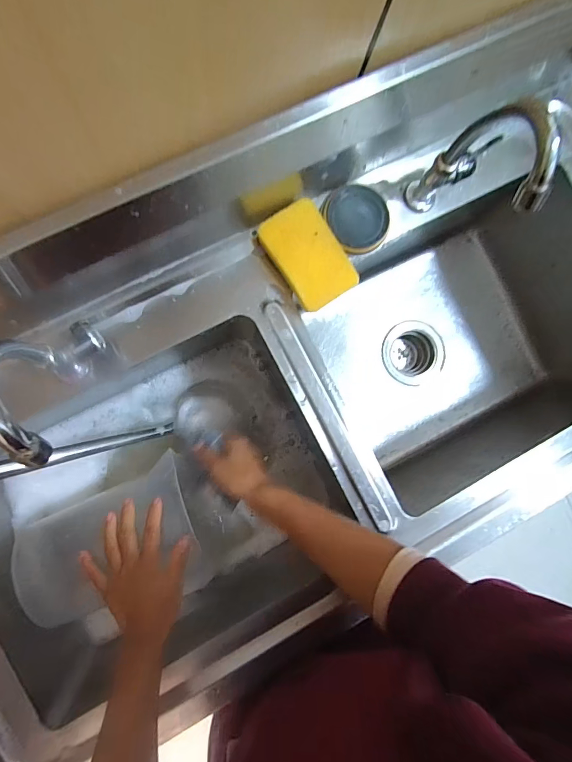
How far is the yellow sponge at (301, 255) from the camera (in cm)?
44.6
